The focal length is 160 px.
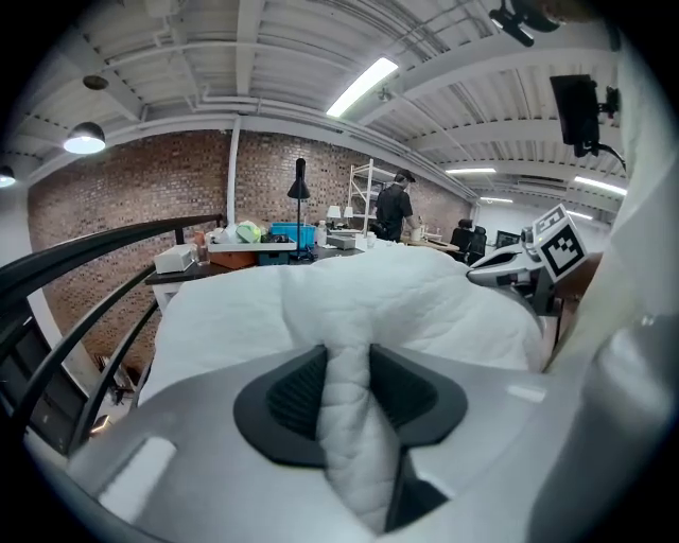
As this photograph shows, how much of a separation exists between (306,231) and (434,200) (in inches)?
192.79

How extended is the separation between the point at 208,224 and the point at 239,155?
1.202 metres

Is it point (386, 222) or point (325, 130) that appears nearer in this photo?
point (386, 222)

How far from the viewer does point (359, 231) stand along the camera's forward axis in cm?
268.7

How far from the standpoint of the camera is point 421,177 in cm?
389.2

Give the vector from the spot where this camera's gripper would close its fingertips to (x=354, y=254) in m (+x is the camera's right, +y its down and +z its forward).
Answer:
(0.061, -0.143, 0.927)

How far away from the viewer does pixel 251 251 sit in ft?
2.223

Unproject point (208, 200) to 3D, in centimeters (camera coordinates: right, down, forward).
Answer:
(-211.9, -104.6, 196.4)

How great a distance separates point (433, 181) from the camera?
4.155 metres

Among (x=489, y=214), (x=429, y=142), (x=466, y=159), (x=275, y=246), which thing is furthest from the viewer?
(x=489, y=214)

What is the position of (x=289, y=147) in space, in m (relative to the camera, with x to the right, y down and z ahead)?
(-0.941, -2.052, 2.294)

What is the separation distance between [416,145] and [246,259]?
4.101 metres

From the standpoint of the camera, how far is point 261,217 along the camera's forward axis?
8.050 feet

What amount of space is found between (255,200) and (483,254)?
4.470 m

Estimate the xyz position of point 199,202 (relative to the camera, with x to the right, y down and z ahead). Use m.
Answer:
(-2.242, -1.025, 1.899)

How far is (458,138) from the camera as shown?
2126mm

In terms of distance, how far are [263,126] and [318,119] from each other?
0.909 metres

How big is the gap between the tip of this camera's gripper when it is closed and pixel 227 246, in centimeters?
67.7

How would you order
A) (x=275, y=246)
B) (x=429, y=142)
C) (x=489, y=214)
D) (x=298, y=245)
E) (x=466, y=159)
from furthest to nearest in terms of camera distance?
1. (x=489, y=214)
2. (x=466, y=159)
3. (x=429, y=142)
4. (x=298, y=245)
5. (x=275, y=246)

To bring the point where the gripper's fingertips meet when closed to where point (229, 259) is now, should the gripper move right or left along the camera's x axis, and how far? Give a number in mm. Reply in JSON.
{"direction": "left", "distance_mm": 504}

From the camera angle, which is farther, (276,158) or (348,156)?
(348,156)

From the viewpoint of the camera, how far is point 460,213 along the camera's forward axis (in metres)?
5.359

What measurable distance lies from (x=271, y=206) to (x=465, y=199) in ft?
22.285

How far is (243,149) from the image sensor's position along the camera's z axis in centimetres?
196.5

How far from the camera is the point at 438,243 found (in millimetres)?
2166

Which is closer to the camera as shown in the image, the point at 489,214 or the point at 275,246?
the point at 275,246
